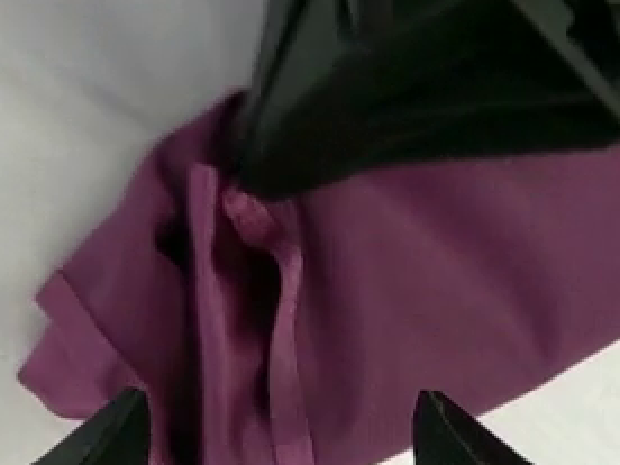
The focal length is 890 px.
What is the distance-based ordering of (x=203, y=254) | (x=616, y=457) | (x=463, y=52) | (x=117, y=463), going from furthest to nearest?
(x=616, y=457) → (x=203, y=254) → (x=463, y=52) → (x=117, y=463)

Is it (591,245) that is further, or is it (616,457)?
(616,457)

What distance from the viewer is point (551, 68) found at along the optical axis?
0.145 metres

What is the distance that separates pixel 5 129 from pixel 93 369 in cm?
5.6

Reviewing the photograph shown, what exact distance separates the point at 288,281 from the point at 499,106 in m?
0.061

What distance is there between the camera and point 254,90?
174mm

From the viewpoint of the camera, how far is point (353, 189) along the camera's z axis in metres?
0.197

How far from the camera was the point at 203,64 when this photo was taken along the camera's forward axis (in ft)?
0.648

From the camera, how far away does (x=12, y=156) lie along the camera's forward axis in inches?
7.76

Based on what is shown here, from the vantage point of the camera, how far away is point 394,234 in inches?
7.82

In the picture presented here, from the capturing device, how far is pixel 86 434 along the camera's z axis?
0.119 metres

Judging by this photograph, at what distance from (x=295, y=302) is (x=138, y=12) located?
7.1 centimetres

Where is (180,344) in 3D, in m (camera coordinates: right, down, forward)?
(-0.029, 0.025, 0.197)

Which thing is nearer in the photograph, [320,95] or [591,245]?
[320,95]

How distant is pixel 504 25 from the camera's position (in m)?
0.142

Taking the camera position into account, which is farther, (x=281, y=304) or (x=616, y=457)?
(x=616, y=457)

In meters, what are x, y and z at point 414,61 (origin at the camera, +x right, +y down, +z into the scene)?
(0.017, -0.028, 0.148)

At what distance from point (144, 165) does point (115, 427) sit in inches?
3.39

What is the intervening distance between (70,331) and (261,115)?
0.066 metres

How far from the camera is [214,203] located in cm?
19.1

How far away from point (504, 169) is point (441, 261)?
2.5 centimetres

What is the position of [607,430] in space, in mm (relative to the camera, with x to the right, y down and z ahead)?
(77, 51, 224)

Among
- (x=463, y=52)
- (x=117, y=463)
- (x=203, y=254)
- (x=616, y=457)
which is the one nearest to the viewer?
(x=117, y=463)
